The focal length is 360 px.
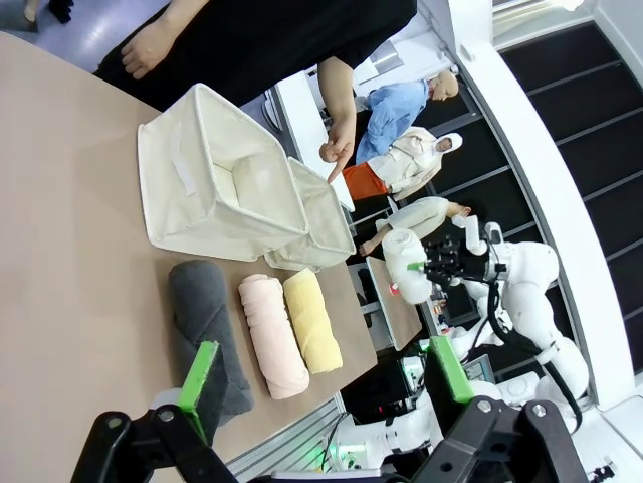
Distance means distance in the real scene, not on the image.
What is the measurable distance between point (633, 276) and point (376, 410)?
3.35 metres

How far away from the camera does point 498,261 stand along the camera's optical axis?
28.57 inches

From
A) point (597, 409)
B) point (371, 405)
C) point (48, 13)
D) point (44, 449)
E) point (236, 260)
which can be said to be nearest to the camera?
point (44, 449)

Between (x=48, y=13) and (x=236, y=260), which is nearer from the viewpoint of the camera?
(x=236, y=260)

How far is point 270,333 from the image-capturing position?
586 mm

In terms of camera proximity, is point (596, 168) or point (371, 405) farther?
point (596, 168)

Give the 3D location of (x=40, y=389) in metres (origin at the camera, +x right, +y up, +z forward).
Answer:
(-0.265, -0.135, 0.254)

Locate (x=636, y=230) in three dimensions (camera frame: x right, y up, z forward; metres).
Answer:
(3.524, 0.181, 2.964)

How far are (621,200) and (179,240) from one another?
440.0 cm

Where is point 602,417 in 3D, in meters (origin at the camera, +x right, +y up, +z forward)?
(3.041, -1.829, 2.770)

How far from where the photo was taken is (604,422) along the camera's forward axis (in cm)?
266.1

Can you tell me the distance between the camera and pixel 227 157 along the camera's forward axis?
2.268 feet

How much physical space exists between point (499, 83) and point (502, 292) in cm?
384.1

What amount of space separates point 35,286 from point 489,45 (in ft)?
15.53

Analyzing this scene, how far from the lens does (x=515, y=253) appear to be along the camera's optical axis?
0.73 metres

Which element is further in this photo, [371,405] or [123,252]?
[371,405]

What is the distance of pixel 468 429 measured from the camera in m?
0.08

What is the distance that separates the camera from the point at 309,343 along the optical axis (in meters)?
0.73

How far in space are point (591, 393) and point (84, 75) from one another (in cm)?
484.7

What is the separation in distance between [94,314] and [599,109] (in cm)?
475.0

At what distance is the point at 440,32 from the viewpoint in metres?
3.43

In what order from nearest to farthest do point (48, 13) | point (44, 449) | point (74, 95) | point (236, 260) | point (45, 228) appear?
1. point (44, 449)
2. point (45, 228)
3. point (74, 95)
4. point (236, 260)
5. point (48, 13)

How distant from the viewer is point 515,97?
3.53 meters
